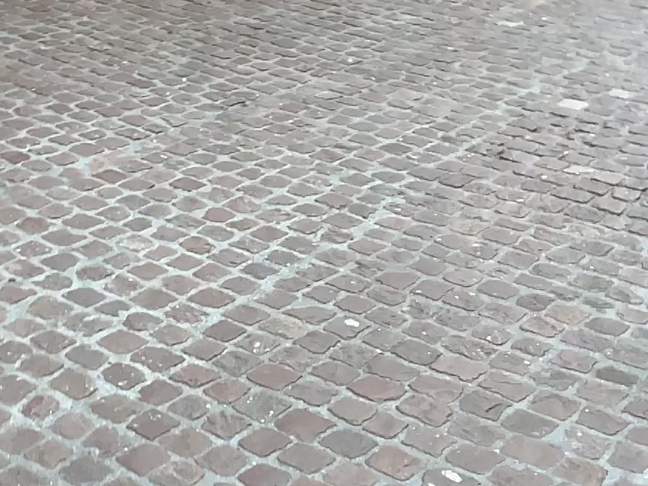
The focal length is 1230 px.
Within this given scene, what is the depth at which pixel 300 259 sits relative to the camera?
334 centimetres

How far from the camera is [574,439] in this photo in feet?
8.51

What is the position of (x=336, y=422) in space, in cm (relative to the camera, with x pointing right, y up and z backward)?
(2, -38, -260)

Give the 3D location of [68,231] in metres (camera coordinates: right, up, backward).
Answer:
(-0.71, 0.03, -3.39)

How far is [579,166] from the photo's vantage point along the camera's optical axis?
161 inches

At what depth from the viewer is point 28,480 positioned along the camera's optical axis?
7.63 ft

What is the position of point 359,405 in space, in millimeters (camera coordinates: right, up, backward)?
(75, -349, -2671)

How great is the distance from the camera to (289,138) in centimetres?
419

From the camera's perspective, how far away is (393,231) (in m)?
3.55

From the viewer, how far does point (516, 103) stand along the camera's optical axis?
4668 mm

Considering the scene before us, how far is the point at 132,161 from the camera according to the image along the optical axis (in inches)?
154

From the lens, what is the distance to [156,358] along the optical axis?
110 inches
